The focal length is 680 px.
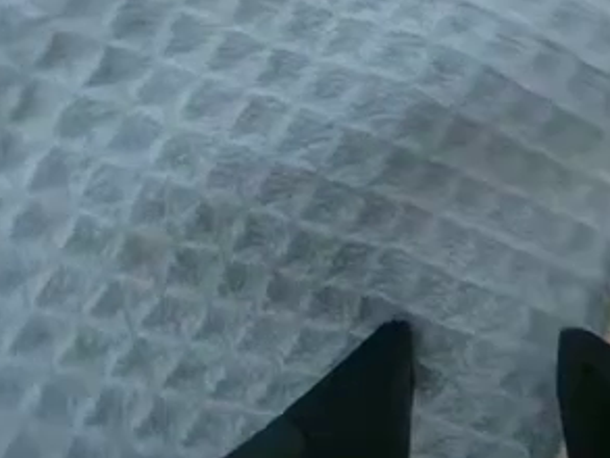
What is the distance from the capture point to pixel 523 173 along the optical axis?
10.3 centimetres

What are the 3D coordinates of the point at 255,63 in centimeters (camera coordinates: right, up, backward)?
(-0.6, 2.3, -9.7)

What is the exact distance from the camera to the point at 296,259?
10.1 centimetres

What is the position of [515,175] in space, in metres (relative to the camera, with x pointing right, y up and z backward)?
(0.033, 0.008, -0.103)

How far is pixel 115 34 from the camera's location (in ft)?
0.31

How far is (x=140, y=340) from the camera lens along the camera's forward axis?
100 millimetres

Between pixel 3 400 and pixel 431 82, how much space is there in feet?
0.24

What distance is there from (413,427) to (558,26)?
0.221 ft

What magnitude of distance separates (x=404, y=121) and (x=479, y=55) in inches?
0.62

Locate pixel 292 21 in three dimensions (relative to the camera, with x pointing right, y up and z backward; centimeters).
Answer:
(-0.1, 2.9, -9.7)

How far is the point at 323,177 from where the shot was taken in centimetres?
10.1

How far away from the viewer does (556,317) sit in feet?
0.35

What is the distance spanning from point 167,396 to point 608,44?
0.284 ft

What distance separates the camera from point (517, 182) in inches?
4.07

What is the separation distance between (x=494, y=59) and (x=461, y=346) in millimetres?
45

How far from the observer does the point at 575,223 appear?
105 mm

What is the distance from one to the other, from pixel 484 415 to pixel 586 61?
6.0cm

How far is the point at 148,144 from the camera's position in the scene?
97mm
